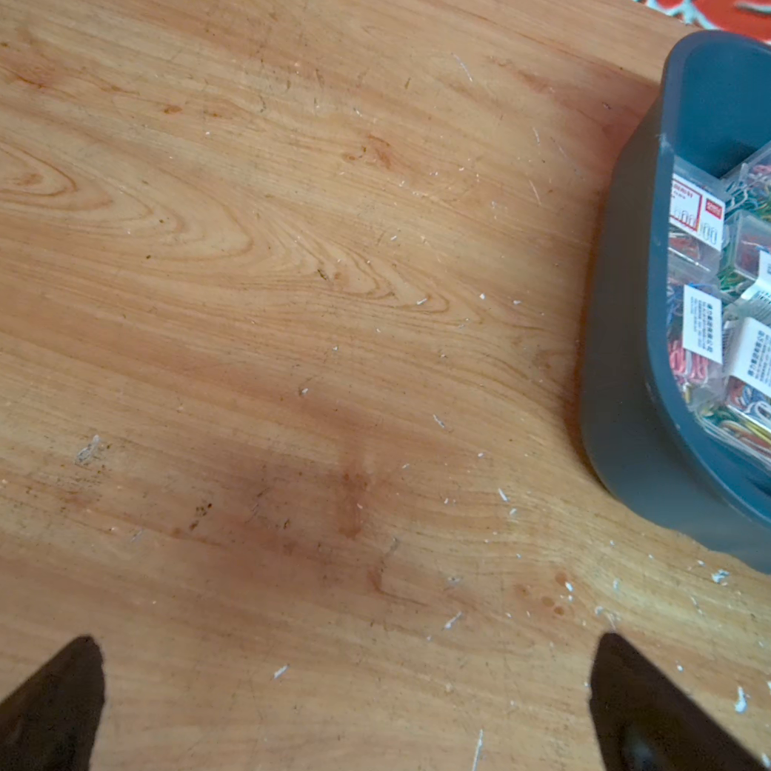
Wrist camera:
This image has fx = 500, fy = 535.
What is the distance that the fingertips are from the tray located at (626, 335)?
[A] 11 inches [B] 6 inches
[B]
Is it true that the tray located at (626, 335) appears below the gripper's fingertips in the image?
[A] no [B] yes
[A]
